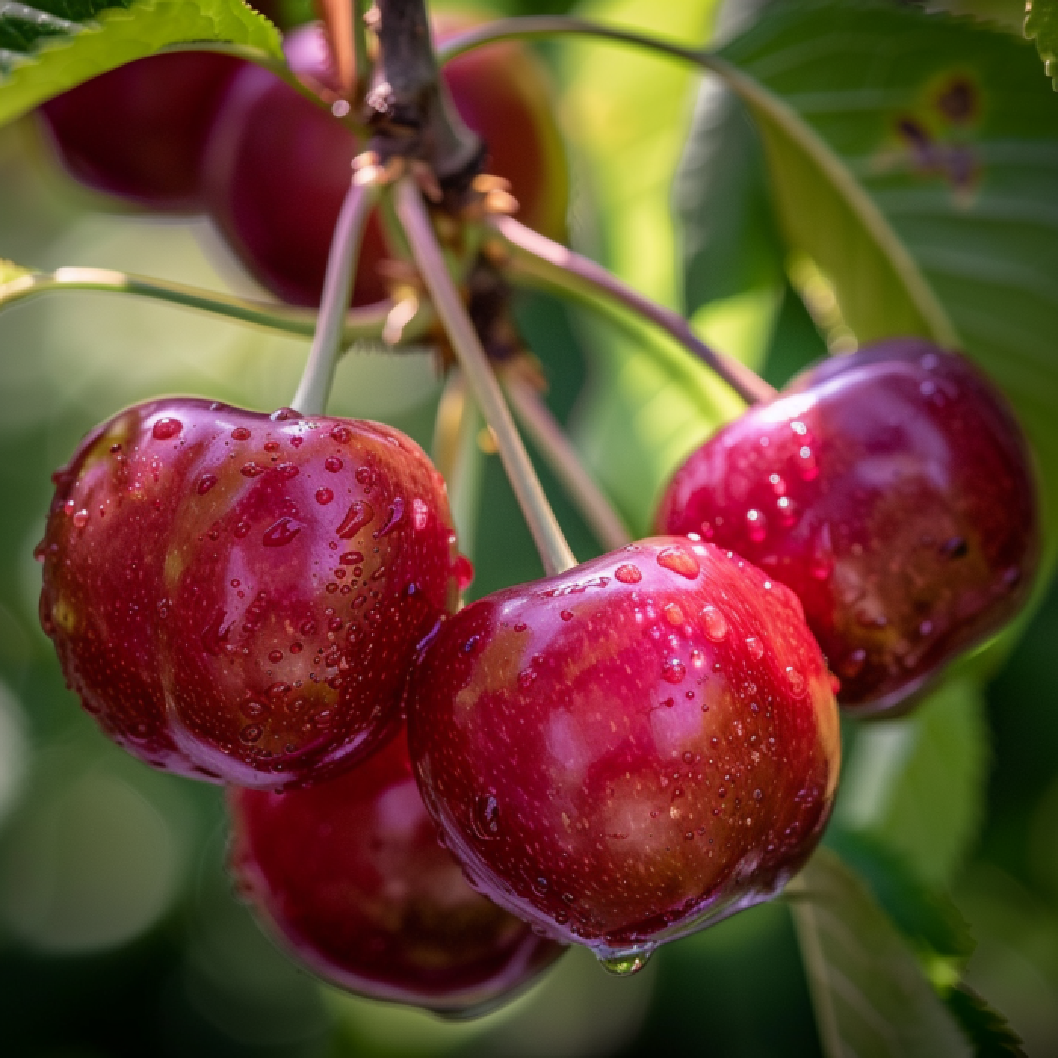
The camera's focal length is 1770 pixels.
Query: Tell me how far into the scene the cherry at pixel (629,745) sits, measured from the camera.
A. 9.3 cm
B. 20.3 cm
C. 44.2 cm
Result: A
Query: How far is the out-of-focus cherry at pixel (378,890) from where the picture was taken?
A. 19.5 cm
B. 11.3 cm
Result: B
Query: Report the depth value at the cherry stem at pixel (481,380).
A. 5.8 cm
B. 10.8 cm
C. 3.1 cm
Result: B
